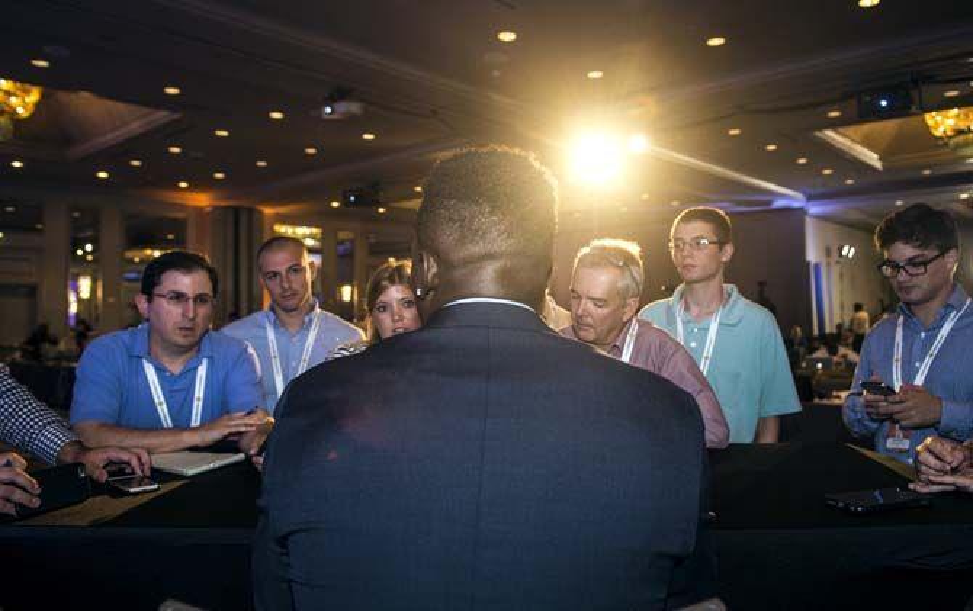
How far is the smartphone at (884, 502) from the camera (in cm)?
165.2
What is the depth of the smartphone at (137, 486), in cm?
185.0
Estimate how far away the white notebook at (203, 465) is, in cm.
212.5
